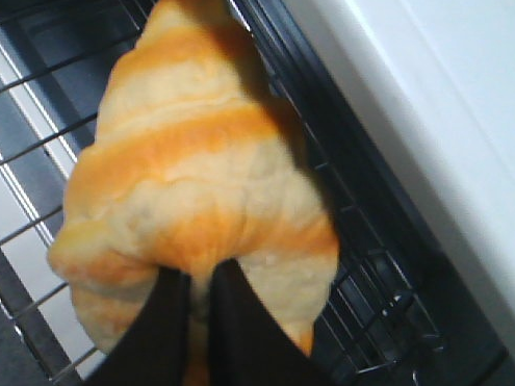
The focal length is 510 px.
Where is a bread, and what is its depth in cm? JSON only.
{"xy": [194, 178], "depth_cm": 11.5}
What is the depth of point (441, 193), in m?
0.092
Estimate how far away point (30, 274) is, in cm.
20.7
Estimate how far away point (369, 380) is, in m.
0.277
